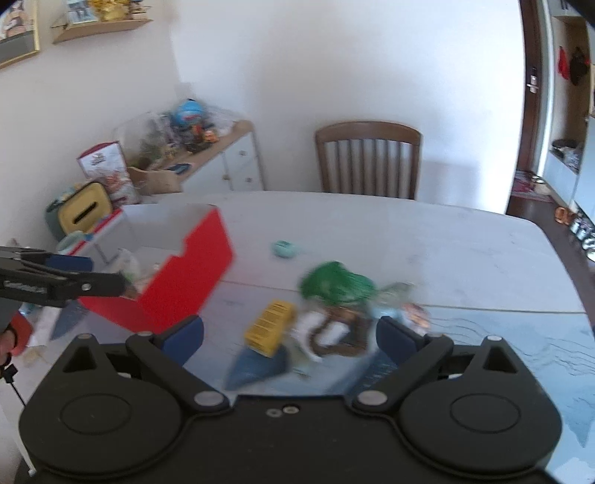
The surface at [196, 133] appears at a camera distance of 107.5 cm.
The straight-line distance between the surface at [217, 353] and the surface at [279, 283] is 14.9 cm.
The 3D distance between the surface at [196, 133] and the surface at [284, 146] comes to 43.2 cm.
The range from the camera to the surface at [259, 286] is 43.9 cm.
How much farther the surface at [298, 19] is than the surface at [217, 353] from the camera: 50.3 cm.
